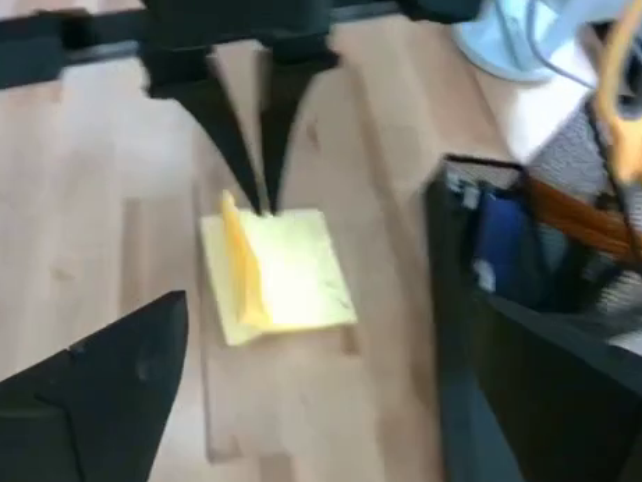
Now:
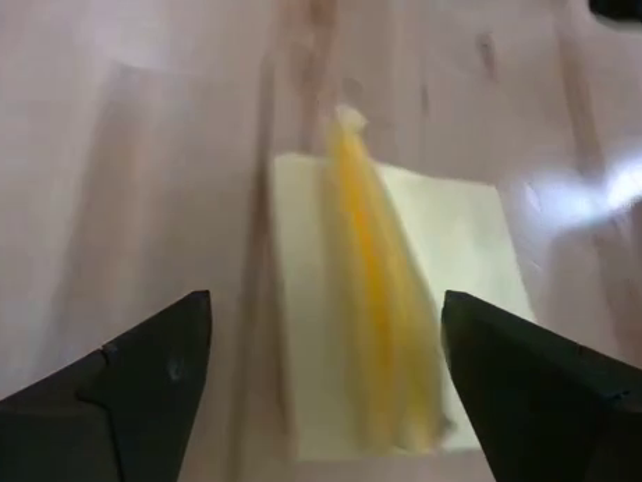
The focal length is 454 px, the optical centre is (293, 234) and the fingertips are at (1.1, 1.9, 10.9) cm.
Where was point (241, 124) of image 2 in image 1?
[185, 213]
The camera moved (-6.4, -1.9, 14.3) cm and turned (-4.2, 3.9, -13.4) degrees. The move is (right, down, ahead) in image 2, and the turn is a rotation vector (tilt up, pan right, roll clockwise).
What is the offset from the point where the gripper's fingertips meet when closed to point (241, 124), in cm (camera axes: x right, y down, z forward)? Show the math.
In image 1: (185, 213)
Lens distortion: small
Without the rotation = (185, 213) rotated by (4.2, -3.9, 13.4) degrees = (163, 150)
Disparity in x = 163 − 241 = -78 px
Pixels from centre = 163 − 293 = -130 px
Depth = (focal length × move right − pixels from centre × move ahead) ÷ disparity = (454 × (-6.4) − (-130) × 14.3) ÷ (-78) = (-2905.6 − (-1859)) ÷ (-78) = -1046.6 ÷ (-78) = 13.4 cm
Right of the camera = (x − centre x) × depth ÷ focal length = (241 − 293) × 13.4 ÷ 454 = -1.5 cm
Down from the camera = (y − centre y) × depth ÷ focal length = (124 − 234) × 13.4 ÷ 454 = -3.2 cm
Offset = (right, down, depth) − fingertips = (-1.5, -3.2, 13.4) − (1.1, 1.9, 10.9) = (-2.6, -5.1, 2.5) cm
Between the fingers? no
